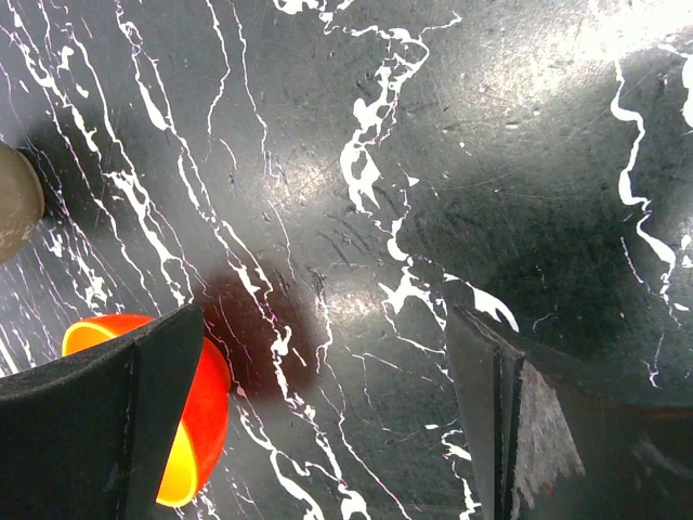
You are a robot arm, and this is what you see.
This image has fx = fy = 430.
**My fingers vs the red-orange bowl at column 200, row 432: how far apart, left to right? Measure in cm. Use signs: + is right.**
-6.3

